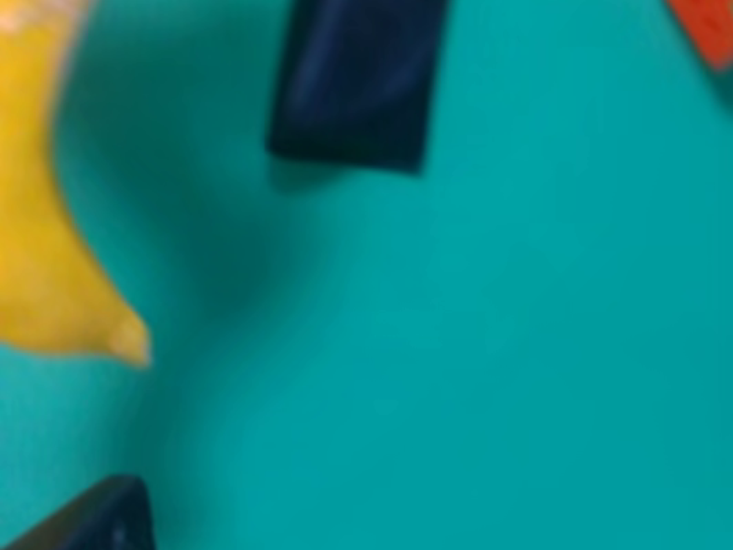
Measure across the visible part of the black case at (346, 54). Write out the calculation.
Real size ≈ 6.3 cm
Edges: (285, 45), (434, 69)
Size in pixels = sqrt((434 - 285)^2 + (69 - 45)^2) = 151 px
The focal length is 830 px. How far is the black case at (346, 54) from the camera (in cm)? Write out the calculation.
Distance from the camera = focal length * real size / size in pixels = 830 * 6.3 / 151 = 34.6 cm
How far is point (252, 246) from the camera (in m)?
0.36
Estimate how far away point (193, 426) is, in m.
0.34
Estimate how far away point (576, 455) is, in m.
0.38
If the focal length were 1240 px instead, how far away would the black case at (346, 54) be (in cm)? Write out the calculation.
Distance from the camera = focal length * real size / size in pixels = 1240 * 6.3 / 151 = 51.7 cm
